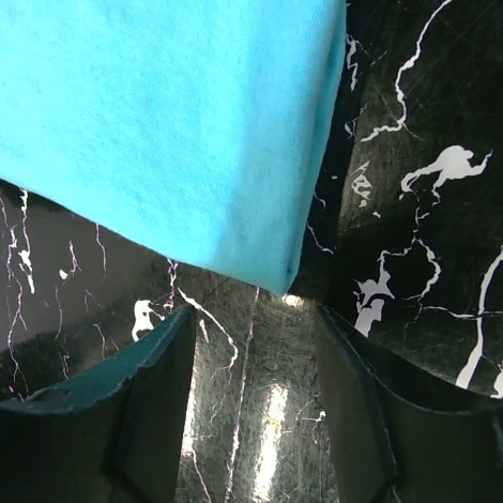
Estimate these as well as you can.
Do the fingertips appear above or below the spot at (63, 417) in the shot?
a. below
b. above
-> b
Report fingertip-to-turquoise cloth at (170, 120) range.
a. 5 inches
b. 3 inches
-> b
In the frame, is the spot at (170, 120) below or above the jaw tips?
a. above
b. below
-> a
